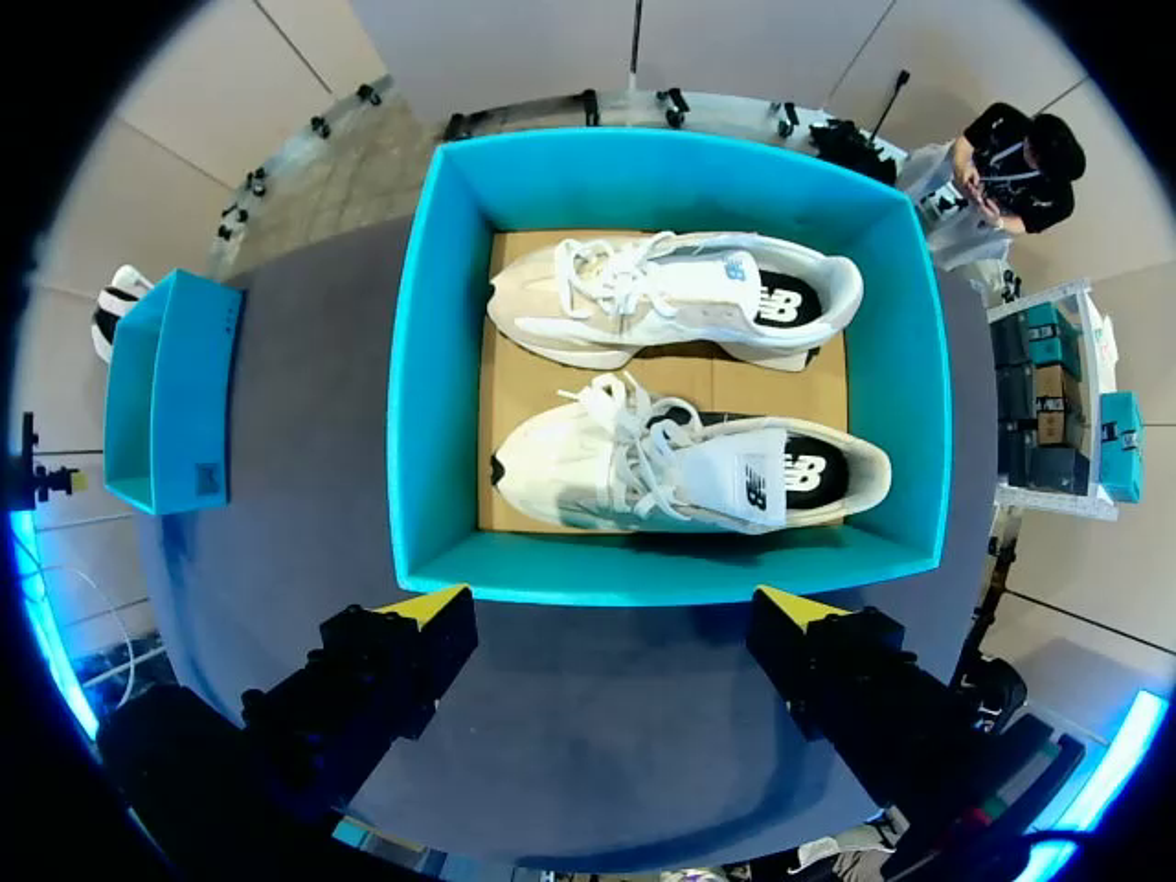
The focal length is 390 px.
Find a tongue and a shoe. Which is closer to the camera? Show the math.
Tongue: pixel (732, 473), depth ~ 20.9 cm
Shoe: pixel (581, 304), depth ~ 25.5 cm
Depths: 20.9 < 25.5
Answer: tongue
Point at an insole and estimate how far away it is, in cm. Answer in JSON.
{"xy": [791, 304], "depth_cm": 28.8}
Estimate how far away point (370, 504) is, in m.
0.339
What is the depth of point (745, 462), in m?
0.204
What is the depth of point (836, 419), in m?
0.339
